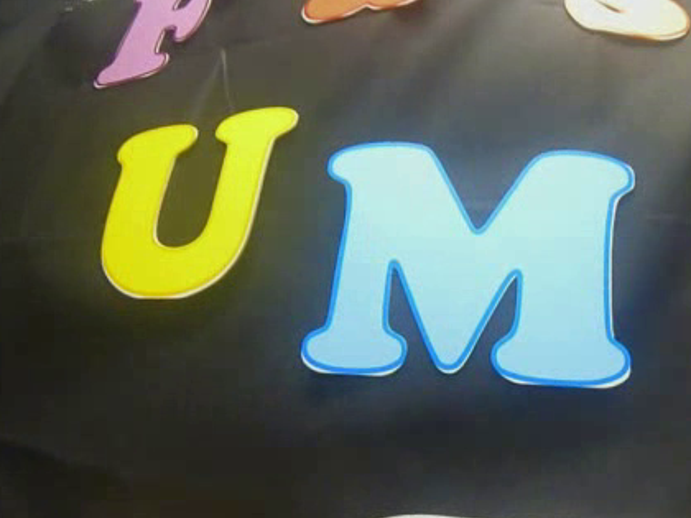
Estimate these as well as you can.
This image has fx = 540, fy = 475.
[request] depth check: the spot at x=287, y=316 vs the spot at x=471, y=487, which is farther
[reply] The spot at x=287, y=316 lies farther out.
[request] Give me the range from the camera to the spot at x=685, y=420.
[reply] It's roughly 43 cm from the lens.
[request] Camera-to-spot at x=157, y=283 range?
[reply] Estimated at 68 cm.
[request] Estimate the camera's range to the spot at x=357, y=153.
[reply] Approximately 64 cm.
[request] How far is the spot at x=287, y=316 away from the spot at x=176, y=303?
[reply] Close to 17 cm.
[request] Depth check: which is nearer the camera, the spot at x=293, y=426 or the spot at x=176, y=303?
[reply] The nearer one is the spot at x=293, y=426.
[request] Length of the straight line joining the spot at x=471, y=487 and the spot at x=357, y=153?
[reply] Around 46 cm.
